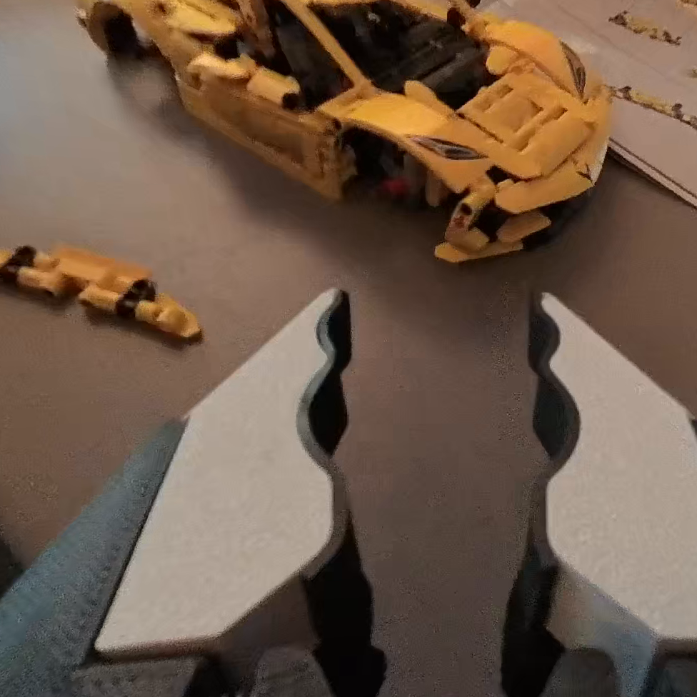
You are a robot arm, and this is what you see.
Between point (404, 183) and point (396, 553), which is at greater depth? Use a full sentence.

In this photo, of point (404, 183) and point (396, 553), the more distant one is point (404, 183).

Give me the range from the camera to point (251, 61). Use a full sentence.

In camera coordinates, point (251, 61) has a depth of 259 millimetres.

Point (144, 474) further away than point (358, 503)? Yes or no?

no

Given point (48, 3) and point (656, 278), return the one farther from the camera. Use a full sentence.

Of point (48, 3) and point (656, 278), the more remote from the camera is point (48, 3).

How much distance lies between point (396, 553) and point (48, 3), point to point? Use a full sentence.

In the real scene, point (396, 553) and point (48, 3) are separated by 379 millimetres, point to point.

